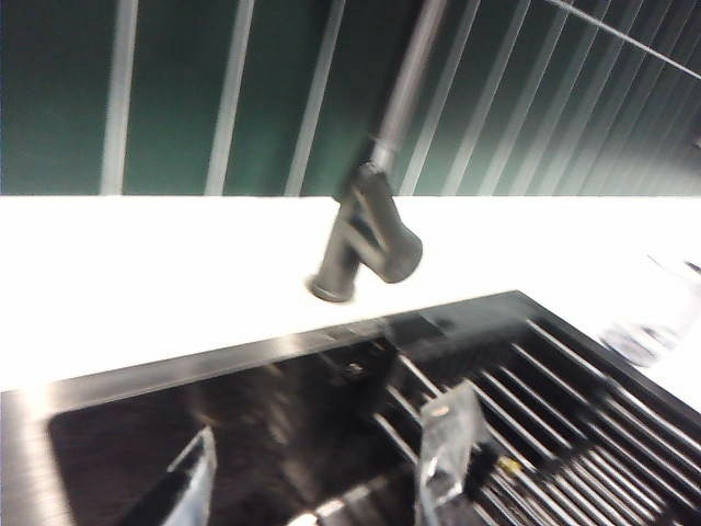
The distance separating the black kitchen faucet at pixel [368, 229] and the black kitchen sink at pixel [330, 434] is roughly 18.2 centimetres.
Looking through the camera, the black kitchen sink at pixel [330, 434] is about 42.7 centimetres away.
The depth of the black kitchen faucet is 38.1 centimetres.
